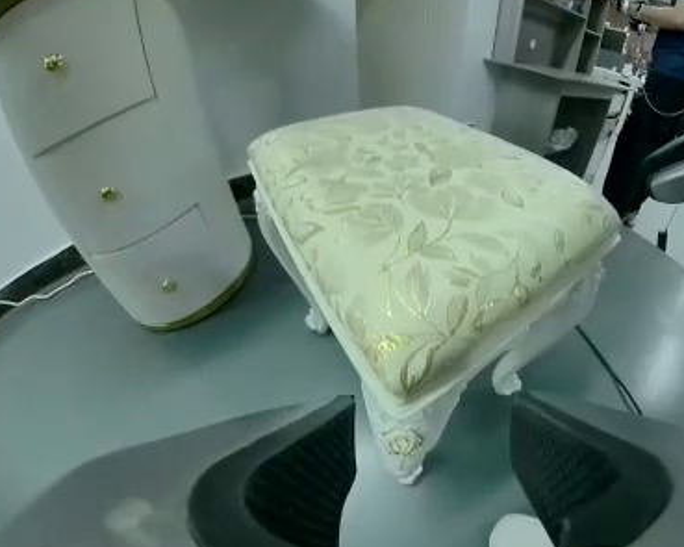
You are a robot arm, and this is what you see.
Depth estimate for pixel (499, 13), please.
81.8 centimeters.

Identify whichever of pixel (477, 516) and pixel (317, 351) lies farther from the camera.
Pixel (317, 351).

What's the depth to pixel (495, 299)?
14.0 centimeters.

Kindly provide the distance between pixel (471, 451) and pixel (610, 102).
186.4 centimeters.

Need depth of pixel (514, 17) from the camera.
77.4 centimeters.

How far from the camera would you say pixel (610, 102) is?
92.4 centimeters.

